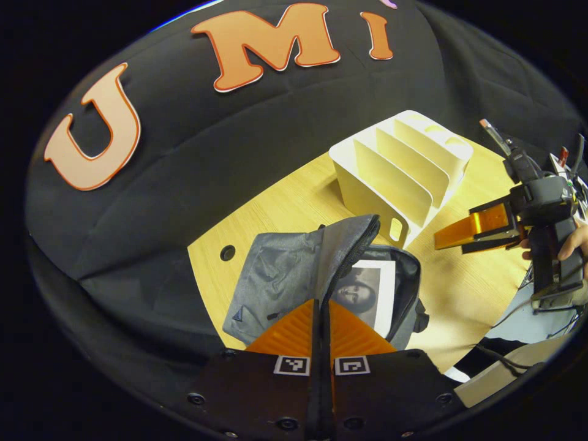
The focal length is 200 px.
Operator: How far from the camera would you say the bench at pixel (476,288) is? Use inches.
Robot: around 10.5 inches
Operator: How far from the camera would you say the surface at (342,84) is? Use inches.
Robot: around 18.4 inches
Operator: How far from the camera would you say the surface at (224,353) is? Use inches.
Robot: around 2.6 inches
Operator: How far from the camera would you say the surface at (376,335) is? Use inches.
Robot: around 3.3 inches
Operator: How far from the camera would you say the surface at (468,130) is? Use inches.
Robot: around 31.4 inches
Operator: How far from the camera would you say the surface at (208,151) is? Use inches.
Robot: around 17.4 inches
